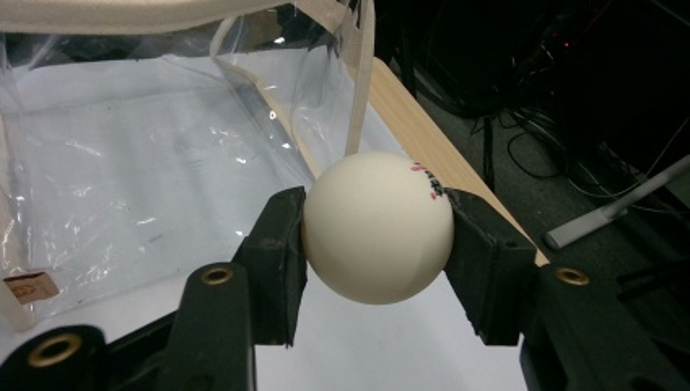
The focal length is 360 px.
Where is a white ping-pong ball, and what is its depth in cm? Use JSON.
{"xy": [376, 224], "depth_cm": 8.0}
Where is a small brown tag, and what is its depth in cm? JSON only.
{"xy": [31, 287], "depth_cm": 20.4}
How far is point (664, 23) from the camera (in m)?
0.747
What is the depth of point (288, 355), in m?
0.259
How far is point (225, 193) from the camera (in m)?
0.327
